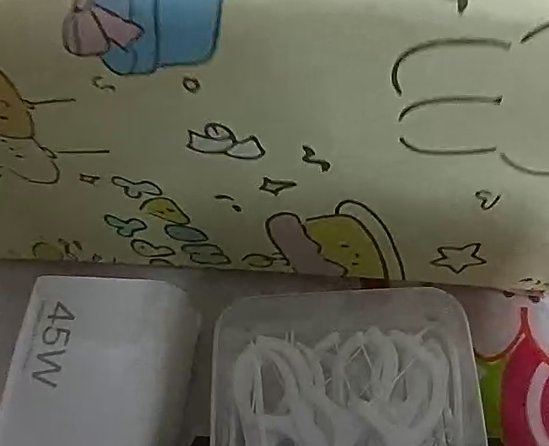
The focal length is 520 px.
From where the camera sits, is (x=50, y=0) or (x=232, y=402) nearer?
(x=50, y=0)

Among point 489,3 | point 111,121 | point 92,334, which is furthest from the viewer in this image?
point 92,334

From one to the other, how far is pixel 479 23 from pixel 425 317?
74mm

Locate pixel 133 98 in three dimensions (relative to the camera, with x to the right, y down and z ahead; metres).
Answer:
(-0.027, -0.024, 0.094)

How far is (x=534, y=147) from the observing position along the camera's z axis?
0.090 m

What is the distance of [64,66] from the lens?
0.087 meters

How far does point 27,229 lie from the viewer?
143 mm

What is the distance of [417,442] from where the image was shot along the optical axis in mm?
98

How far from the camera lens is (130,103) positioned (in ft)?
0.312

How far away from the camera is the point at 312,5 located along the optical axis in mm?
74

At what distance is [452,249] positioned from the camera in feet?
0.397

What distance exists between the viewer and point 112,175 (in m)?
0.115

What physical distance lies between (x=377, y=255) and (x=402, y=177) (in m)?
0.032

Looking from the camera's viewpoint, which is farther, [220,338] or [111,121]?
[220,338]

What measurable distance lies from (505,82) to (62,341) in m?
0.113

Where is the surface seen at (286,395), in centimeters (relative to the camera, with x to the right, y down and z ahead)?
(0.2, 3.9, 11.2)

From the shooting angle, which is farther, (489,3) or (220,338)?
(220,338)

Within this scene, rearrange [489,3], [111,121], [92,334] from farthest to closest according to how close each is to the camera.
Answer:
[92,334]
[111,121]
[489,3]

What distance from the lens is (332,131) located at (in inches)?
3.74

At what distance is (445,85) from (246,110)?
0.035 m

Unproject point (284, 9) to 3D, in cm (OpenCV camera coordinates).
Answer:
(0.1, -3.3, 7.5)

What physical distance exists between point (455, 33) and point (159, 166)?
6.6cm
